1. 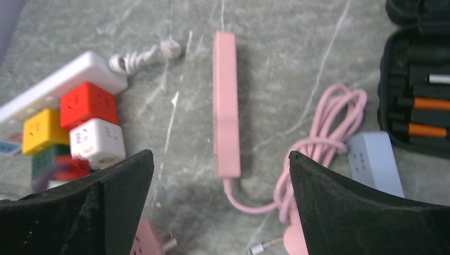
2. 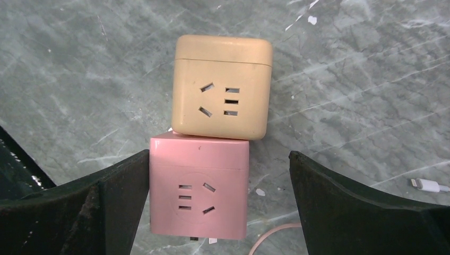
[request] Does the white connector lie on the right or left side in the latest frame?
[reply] Right.
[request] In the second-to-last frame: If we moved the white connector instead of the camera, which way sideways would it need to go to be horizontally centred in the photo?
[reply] Right.
